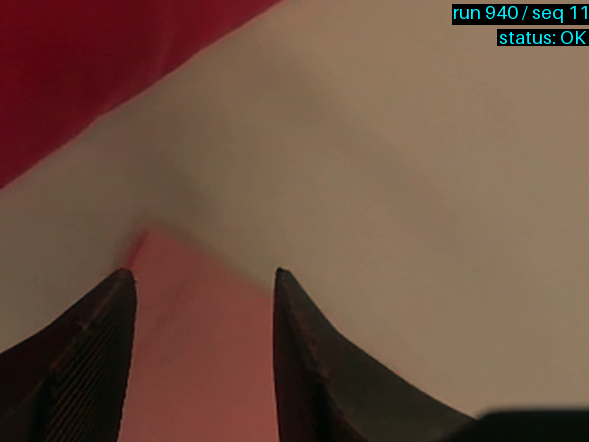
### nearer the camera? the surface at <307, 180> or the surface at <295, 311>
The surface at <295, 311>.

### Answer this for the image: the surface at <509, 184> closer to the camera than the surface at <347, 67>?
No.

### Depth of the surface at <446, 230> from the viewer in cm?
24.5 centimetres.

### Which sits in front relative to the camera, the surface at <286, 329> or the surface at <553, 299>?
The surface at <286, 329>.

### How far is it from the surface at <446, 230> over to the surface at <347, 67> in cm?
6.9 centimetres.

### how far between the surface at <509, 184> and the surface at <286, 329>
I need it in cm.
15.7 centimetres.

